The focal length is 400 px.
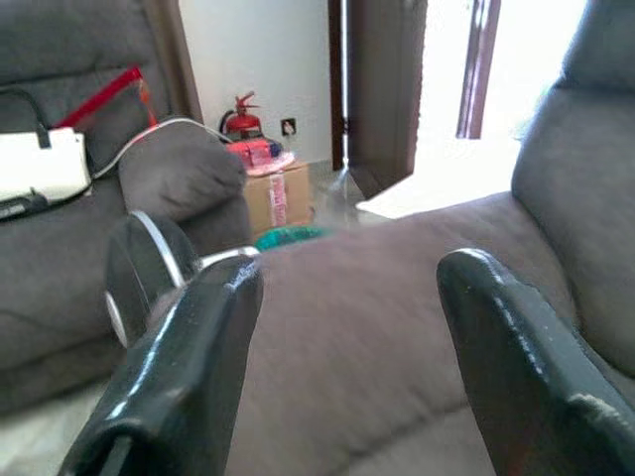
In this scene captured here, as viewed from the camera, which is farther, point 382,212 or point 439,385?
point 382,212

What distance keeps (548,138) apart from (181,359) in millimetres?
675

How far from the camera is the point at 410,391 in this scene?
447 mm

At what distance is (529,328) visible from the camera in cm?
6.6

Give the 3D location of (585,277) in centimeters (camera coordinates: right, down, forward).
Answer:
(36.1, 6.0, 53.5)

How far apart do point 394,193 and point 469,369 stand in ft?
3.654

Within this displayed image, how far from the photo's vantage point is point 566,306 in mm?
551

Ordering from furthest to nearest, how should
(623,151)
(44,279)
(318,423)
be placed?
1. (44,279)
2. (623,151)
3. (318,423)

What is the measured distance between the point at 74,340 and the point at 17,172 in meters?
0.453

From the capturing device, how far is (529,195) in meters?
0.630

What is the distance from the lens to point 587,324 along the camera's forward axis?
54.0 centimetres

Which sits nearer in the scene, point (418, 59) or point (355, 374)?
point (355, 374)

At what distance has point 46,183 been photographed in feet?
3.322

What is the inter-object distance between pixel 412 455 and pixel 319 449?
9.7 cm

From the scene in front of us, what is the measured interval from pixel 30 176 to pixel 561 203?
115.3cm

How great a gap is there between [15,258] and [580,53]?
1085mm

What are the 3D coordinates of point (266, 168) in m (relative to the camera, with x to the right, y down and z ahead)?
(-0.149, -0.191, 1.195)

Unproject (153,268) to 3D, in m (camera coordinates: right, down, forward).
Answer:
(-0.260, 0.057, 0.639)

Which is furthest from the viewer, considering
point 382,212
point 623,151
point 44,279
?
point 382,212

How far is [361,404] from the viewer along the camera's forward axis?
42.4cm

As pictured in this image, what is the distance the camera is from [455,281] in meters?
0.096

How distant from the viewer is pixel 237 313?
7.8 centimetres

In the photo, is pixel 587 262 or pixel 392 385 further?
pixel 587 262
